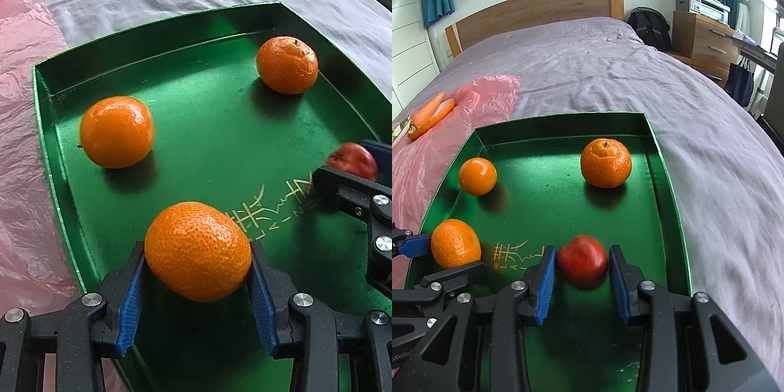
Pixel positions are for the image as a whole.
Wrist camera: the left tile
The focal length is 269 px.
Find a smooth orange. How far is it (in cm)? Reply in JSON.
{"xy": [116, 131], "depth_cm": 12.8}
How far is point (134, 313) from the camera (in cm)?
8.3
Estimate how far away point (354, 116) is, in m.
0.179
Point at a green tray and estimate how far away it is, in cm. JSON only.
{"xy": [43, 129], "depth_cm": 13.2}
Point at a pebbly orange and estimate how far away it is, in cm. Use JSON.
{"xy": [197, 250], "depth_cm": 9.0}
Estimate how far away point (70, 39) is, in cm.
20.5
